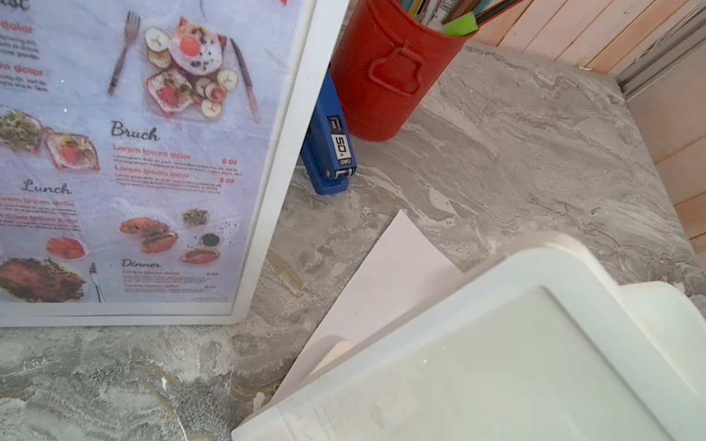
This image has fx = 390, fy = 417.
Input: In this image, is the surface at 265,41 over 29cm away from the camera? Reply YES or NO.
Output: NO
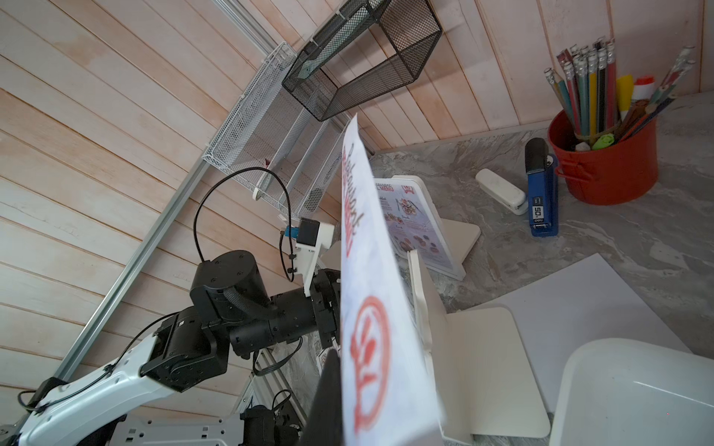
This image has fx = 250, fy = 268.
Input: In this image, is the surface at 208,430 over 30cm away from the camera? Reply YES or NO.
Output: YES
